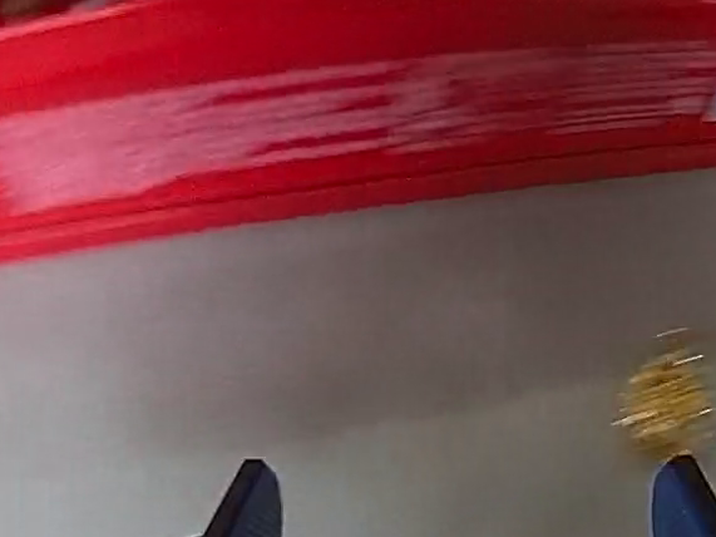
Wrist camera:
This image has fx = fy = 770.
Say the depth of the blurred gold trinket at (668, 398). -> 16 cm from the camera.
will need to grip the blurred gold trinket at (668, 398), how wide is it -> Maybe 2 cm.
